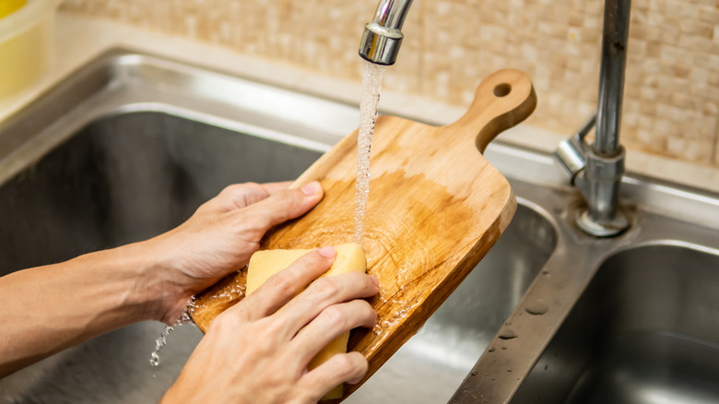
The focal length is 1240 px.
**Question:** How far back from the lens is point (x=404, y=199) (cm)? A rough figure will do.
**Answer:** ~85 centimeters.

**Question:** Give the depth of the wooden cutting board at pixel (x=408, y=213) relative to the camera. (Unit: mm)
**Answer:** ~836 millimeters.

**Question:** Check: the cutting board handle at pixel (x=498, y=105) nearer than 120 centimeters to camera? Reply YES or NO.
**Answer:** YES.

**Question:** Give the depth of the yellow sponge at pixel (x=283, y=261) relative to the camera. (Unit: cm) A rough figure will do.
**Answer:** ~81 centimeters.

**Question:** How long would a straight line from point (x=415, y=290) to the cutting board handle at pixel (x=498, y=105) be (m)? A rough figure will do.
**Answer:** ~0.16 meters.

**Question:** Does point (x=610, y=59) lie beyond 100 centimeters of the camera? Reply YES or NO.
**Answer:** NO.

